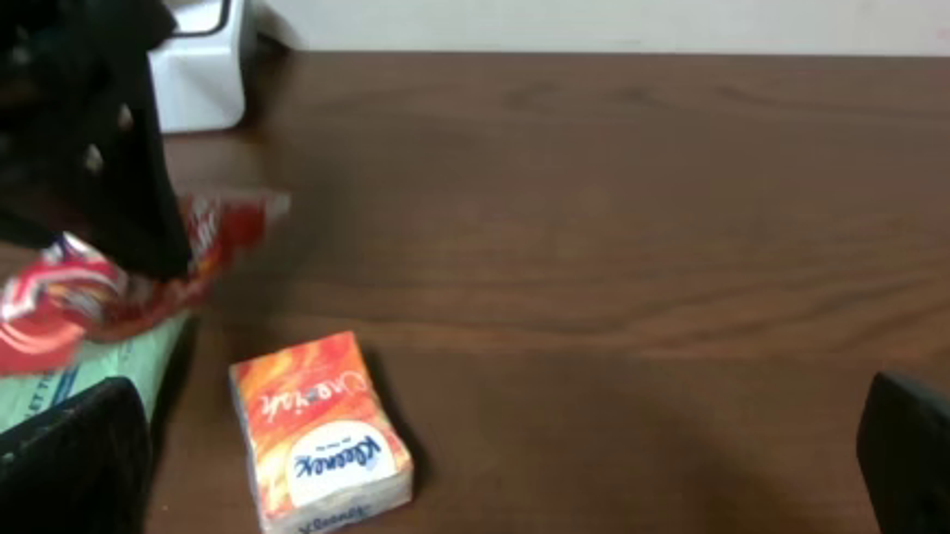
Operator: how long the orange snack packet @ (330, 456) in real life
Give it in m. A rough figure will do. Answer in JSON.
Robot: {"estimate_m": 0.07}
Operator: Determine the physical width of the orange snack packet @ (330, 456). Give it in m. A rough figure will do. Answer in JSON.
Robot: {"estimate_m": 0.05}
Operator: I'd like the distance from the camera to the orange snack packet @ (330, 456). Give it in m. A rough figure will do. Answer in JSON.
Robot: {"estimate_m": 0.24}
